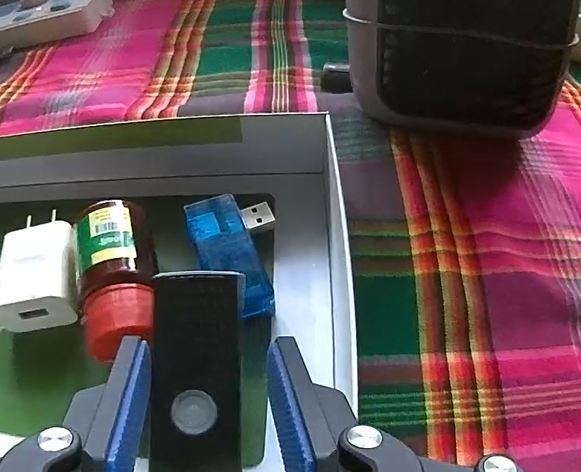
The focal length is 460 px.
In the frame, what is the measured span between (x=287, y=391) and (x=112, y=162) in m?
0.151

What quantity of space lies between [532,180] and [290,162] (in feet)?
0.422

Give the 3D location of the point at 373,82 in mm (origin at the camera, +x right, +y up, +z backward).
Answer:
(42, 73, -212)

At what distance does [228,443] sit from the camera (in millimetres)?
105

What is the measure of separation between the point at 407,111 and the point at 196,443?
18.0 cm

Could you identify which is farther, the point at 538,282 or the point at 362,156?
the point at 362,156

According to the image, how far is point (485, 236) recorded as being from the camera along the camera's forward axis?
19.1cm

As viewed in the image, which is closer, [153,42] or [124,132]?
[124,132]

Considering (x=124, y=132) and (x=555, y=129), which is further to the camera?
(x=555, y=129)

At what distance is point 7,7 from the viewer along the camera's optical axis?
1.163 feet

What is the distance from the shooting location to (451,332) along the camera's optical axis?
164mm

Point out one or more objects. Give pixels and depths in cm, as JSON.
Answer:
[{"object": "black remote", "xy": [197, 370], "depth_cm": 10.8}, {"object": "blue USB stick", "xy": [230, 250], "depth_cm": 16.6}]

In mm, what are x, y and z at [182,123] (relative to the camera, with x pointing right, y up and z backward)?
(-46, 49, -189)

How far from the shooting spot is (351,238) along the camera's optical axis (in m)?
0.192

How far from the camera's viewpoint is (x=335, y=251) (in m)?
0.167

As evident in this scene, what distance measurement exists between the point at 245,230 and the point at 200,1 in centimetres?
29.0

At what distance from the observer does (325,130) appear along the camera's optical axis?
18.7 cm

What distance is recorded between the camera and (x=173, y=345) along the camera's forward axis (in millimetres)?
111
